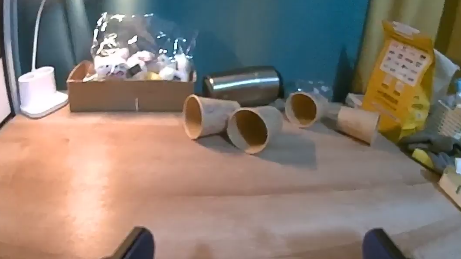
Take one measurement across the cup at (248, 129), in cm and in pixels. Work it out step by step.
Real size ~ 8.7 cm
Edges: (235, 145), (271, 106)
Size in pixels = sqrt((271 - 235)**2 + (145 - 106)**2) = 53 px
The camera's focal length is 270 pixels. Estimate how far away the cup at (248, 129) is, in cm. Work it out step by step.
Distance from the camera = focal length * real size / size in pixels = 270 * 8.7 / 53 = 44.3 cm
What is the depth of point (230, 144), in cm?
43.1
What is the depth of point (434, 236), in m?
0.319
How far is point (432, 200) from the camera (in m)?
0.392
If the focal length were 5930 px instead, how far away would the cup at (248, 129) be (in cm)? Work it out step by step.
Distance from the camera = focal length * real size / size in pixels = 5930 * 8.7 / 53 = 973.4 cm
